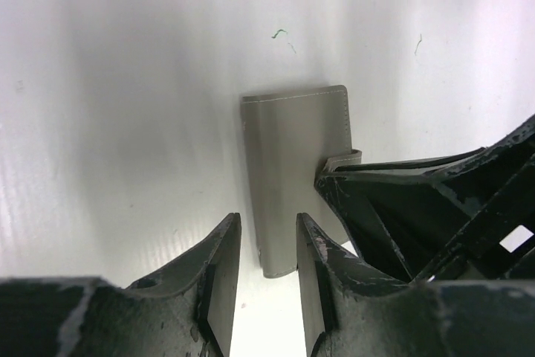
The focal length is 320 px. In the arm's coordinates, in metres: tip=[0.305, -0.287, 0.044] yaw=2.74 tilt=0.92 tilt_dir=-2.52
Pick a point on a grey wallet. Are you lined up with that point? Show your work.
Grey wallet: pixel (296, 122)
Where the gripper would land if lowered straight down: (231, 206)
Gap right in the image ≈ 0.036 m
Gap up in the image ≈ 0.046 m
Image right, in the arm's axes = (cos(yaw), sin(yaw)) = (cos(2.74), sin(2.74)) = (-0.920, 0.391)
Image up, in the arm's axes = (-sin(yaw), cos(yaw)) = (-0.391, -0.920)
Move = gap right * image right + gap up * image up = 0.036 * (-0.920, 0.391) + 0.046 * (-0.391, -0.920) = (-0.051, -0.028) m
Target = tip + move = (0.305, -0.287) + (-0.051, -0.028) = (0.254, -0.315) m
Distance to move = sqrt((-0.051)^2 + (-0.028)^2) = 0.058 m
Lined up (within 0.02 m)? 0.058 >= 0.02, so no
